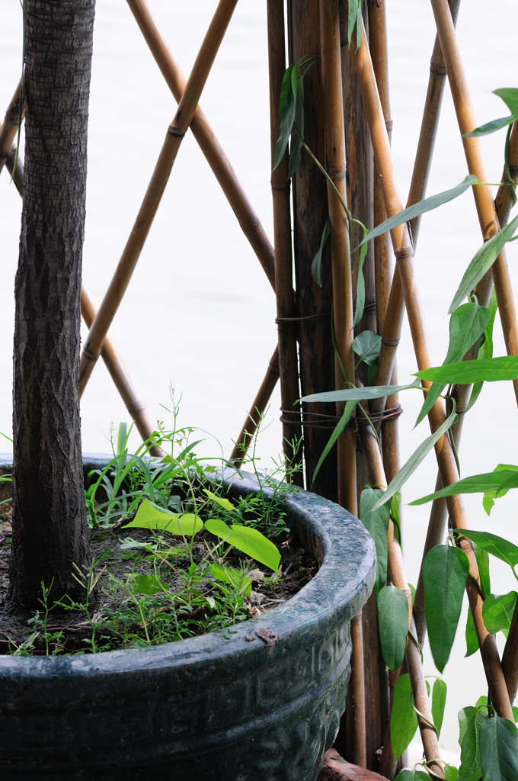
Question: length the broad green leaf at pixel x=443, y=596 please
Measure in feet.
Answer: 0.5 feet.

